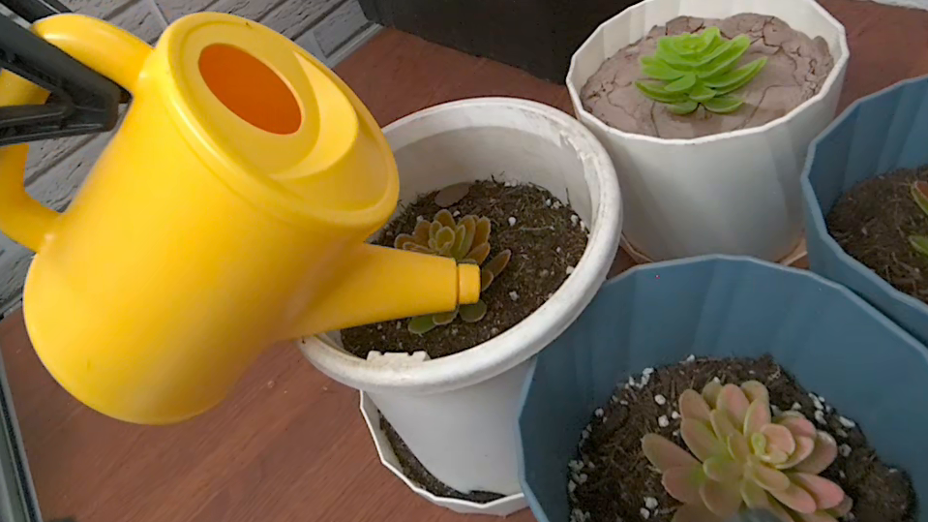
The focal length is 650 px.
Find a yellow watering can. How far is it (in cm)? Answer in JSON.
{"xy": [197, 233], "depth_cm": 19.9}
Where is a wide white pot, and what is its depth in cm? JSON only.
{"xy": [601, 173], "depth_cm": 28.3}
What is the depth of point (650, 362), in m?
0.292
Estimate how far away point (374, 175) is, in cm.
23.8
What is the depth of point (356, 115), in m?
0.245
